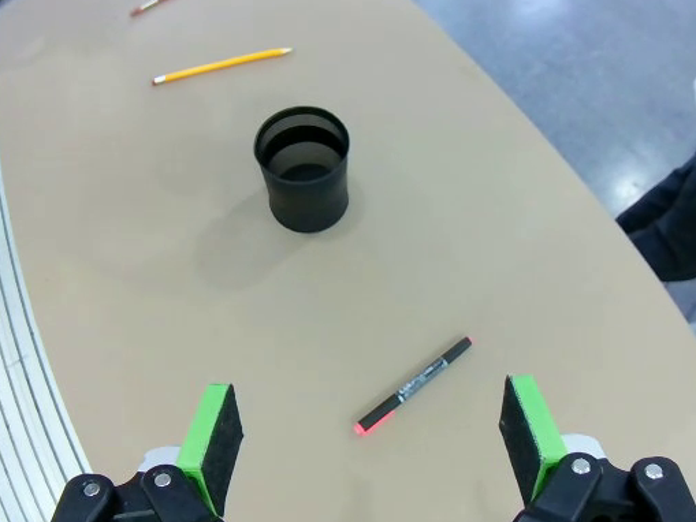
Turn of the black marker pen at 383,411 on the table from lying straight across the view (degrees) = 38
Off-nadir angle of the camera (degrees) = 22
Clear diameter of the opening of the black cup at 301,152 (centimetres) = 7.4
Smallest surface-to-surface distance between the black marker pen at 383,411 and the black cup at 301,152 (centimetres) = 16.1
